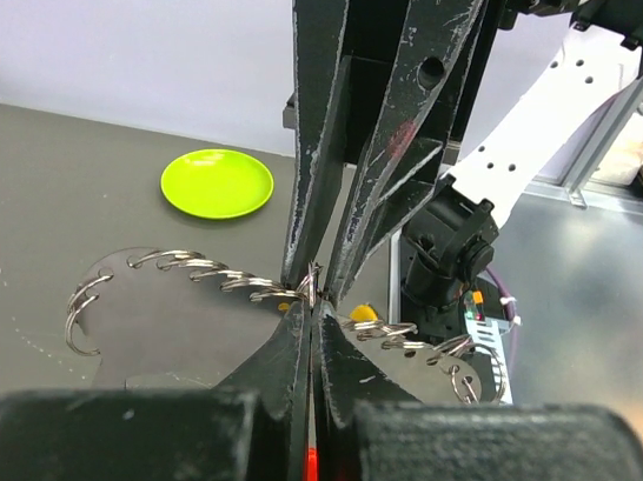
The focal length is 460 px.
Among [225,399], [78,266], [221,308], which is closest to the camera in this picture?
[225,399]

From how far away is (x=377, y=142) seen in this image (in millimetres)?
145

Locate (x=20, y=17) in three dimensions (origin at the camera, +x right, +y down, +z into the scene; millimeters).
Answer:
(-462, -343, 695)

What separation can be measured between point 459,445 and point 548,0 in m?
0.28

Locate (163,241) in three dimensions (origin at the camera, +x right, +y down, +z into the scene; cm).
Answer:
(-19.4, 0.2, 55.8)

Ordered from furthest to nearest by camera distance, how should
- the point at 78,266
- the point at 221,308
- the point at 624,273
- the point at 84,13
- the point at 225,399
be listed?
the point at 84,13 > the point at 624,273 > the point at 78,266 > the point at 221,308 > the point at 225,399

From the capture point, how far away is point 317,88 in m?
0.15

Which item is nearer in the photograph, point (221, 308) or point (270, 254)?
point (221, 308)

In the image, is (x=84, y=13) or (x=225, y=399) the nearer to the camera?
(x=225, y=399)

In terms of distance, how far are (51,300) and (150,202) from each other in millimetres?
183

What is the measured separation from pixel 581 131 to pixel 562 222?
14.6 centimetres

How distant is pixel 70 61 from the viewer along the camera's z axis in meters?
0.73

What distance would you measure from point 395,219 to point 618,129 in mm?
675

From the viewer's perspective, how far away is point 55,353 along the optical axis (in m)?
0.43

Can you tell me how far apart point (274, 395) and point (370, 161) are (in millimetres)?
90

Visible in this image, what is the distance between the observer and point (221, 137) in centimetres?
78.9

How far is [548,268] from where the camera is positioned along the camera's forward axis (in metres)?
0.62

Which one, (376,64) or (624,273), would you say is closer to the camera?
(376,64)

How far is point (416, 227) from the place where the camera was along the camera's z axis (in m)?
0.46

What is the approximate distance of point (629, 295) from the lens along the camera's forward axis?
60.6cm

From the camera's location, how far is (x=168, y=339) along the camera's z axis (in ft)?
0.47

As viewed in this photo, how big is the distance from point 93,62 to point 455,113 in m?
0.73

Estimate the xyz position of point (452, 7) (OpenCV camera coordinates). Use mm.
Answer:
(37, -67, 133)
